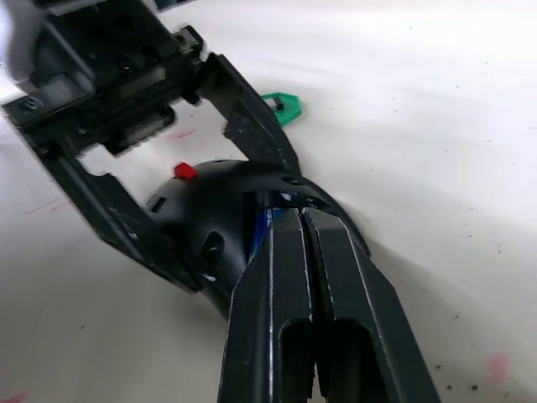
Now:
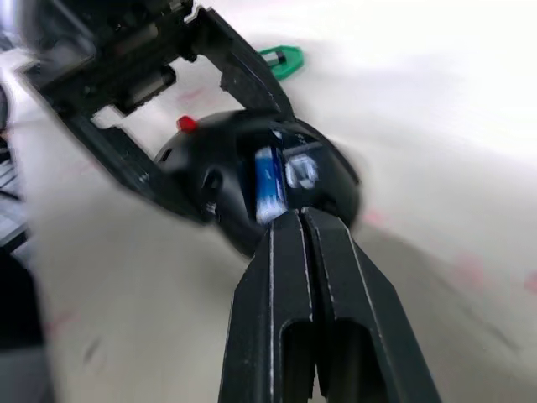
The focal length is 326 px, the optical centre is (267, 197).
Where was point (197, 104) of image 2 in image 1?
[191, 145]
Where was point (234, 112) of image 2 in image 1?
[237, 164]
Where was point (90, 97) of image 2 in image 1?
[81, 138]
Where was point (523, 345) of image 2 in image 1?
out of view
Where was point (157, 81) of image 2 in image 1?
[155, 123]
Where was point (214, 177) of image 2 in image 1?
[214, 241]
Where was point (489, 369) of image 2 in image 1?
out of view
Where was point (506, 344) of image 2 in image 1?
out of view
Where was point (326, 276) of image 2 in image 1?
on the gripper
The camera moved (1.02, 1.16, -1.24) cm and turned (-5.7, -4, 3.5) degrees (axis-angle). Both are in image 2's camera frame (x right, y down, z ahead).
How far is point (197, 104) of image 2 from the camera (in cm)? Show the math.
Match in image 1: (191, 145)
Lens distortion: small
With the camera's turn undone = (191, 145) rotated by (5.7, 4, -3.5) degrees = (209, 116)
Shift in x = 209 - 197 = 12 px
Pixels from centre = 209 - 267 = -58 px
Depth = (focal length × move right - pixels from centre × move ahead) / shift = (326 × 1.02 - (-58) × (-1.24)) / 12 = (332.52 - 71.92) / 12 = 260.6 / 12 = 21.7 cm
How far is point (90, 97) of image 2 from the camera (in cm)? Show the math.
Match in image 1: (81, 138)
Lens distortion: small
With the camera's turn undone = (81, 138) rotated by (5.7, 4, -3.5) degrees = (102, 117)
Shift in y = 117 - 97 = 20 px
Pixels from centre = 117 - 197 = -80 px
Depth = (focal length × move down - pixels from centre × move ahead) / shift = (326 × 1.16 - (-80) × (-1.24)) / 20 = (378.16 - 99.2) / 20 = 278.96 / 20 = 13.9 cm
